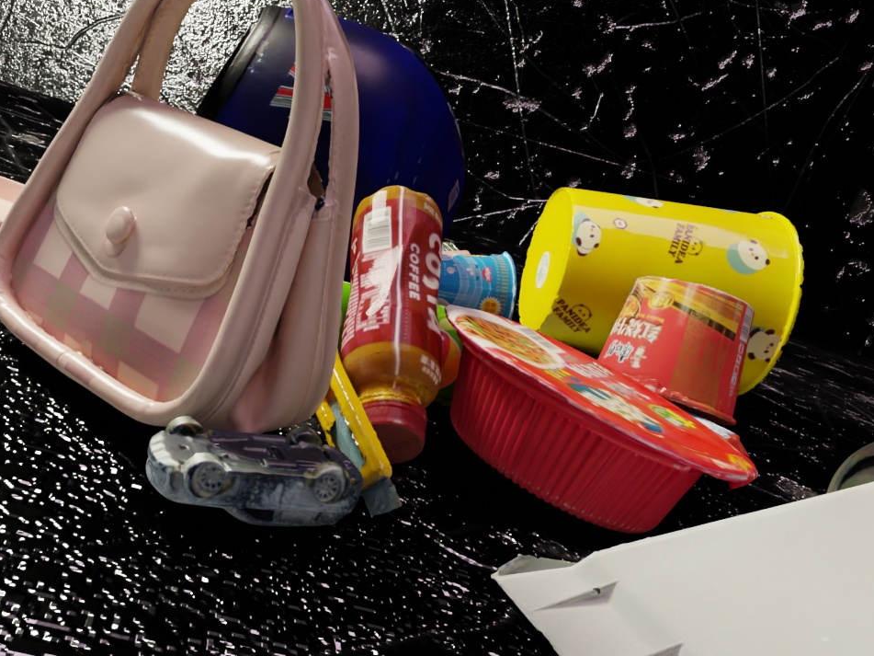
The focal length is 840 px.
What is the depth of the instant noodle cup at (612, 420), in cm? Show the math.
Edges: (445, 310), (754, 480)
True span ≈ 20.9 cm
Span in the image = √((754 - 445)² + (480 - 310)²) = 353 px
Depth = focal length · true span / span in the image = 840 · 20.9 / 353 = 49.7 cm
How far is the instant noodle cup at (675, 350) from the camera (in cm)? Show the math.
Edges: (617, 316), (742, 368)
True span ≈ 12.8 cm
Span in the image = √((742 - 617)² + (368 - 316)²) = 135 px
Depth = focal length · true span / span in the image = 840 · 12.8 / 135 = 79.6 cm
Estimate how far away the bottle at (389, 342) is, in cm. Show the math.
Edges: (394, 186), (394, 463)
True span ≈ 16.2 cm
Span in the image = 463 - 186 = 277 px
Depth = focal length · true span / span in the image = 840 · 16.2 / 277 = 49.1 cm
